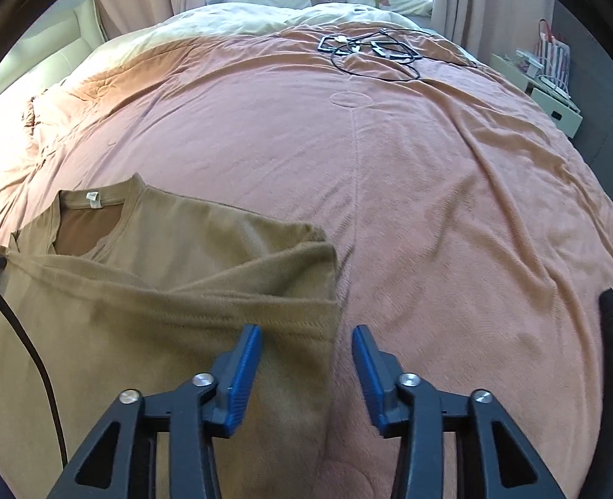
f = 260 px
the blanket near (435, 233) distance from viewpoint ... 20 centimeters
distance the blanket near (435, 233) to the spot at pixel (264, 172) ... 16 centimeters
measured depth of the spot at pixel (137, 118) ... 34 centimeters
measured depth of the spot at pixel (277, 113) ... 30 centimeters
